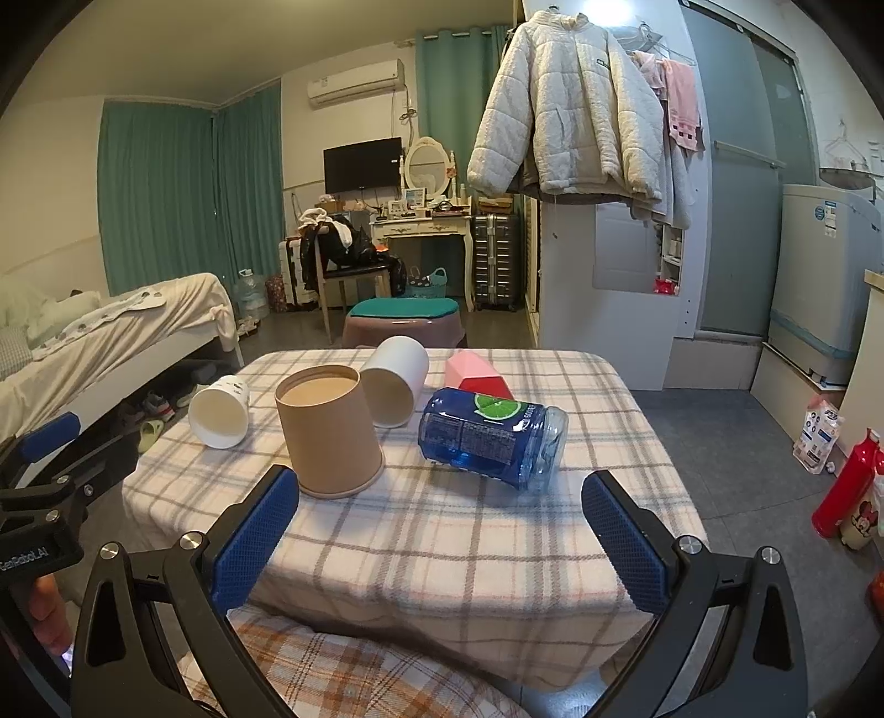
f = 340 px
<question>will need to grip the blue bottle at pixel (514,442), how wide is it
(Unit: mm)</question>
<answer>60mm.</answer>
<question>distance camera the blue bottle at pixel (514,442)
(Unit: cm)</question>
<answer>23.1cm.</answer>
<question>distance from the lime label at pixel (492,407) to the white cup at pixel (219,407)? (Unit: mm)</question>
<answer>280mm.</answer>
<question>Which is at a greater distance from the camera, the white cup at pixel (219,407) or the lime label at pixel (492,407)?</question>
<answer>The white cup.</answer>
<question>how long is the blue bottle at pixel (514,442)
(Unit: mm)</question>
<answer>111mm.</answer>
